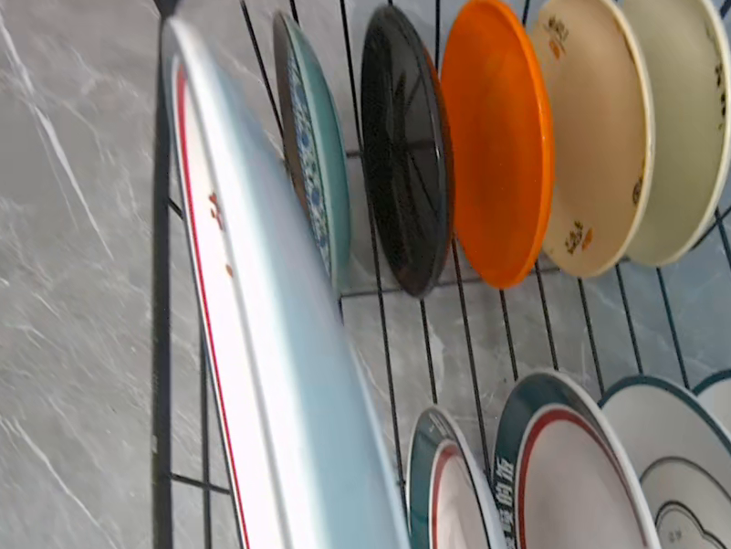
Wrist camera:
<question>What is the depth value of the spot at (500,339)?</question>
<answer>about 40.3 centimeters</answer>
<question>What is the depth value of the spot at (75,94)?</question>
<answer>about 50.5 centimeters</answer>
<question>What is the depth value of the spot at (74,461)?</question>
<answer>about 39.4 centimeters</answer>
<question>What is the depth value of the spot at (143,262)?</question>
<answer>about 44.6 centimeters</answer>
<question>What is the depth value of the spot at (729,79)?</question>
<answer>about 29.6 centimeters</answer>
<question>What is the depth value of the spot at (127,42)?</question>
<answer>about 52.2 centimeters</answer>
